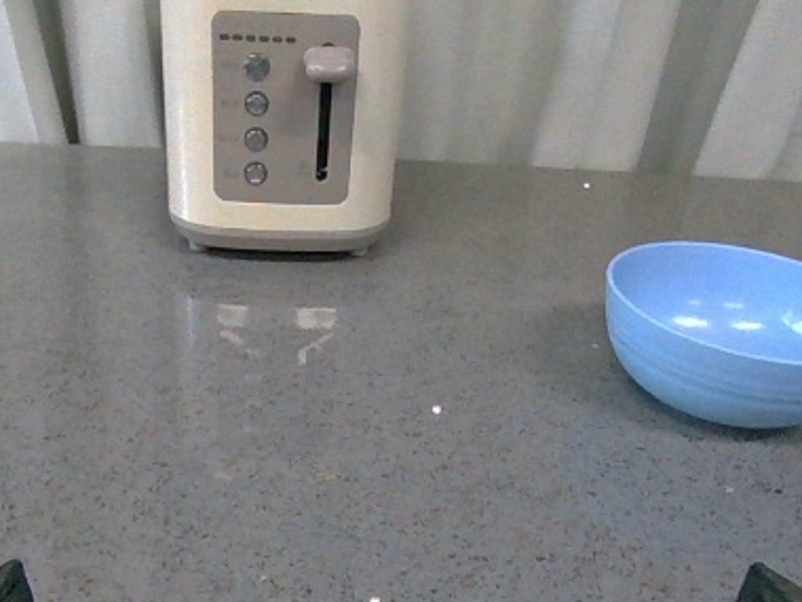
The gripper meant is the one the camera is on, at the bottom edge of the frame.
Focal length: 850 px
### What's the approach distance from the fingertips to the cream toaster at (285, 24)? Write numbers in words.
forty-four centimetres

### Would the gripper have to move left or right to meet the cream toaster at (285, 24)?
left

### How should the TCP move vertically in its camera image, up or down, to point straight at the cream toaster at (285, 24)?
up

